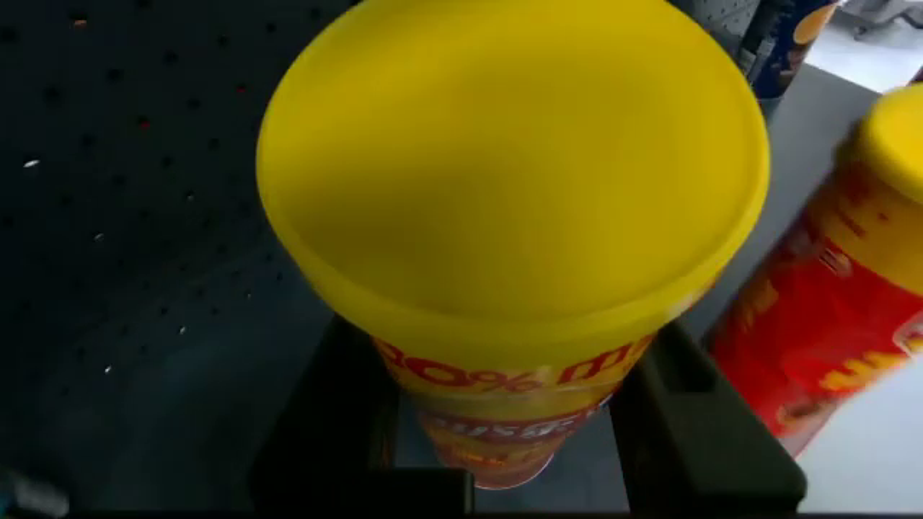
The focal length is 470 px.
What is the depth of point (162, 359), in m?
0.334
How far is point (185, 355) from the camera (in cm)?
33.6
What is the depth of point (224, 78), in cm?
26.4
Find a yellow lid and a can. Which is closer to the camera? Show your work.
Yellow lid: pixel (603, 179), depth ≈ 5.9 cm
Can: pixel (770, 62), depth ≈ 48.6 cm
Depths: 5.9 < 48.6
Answer: yellow lid
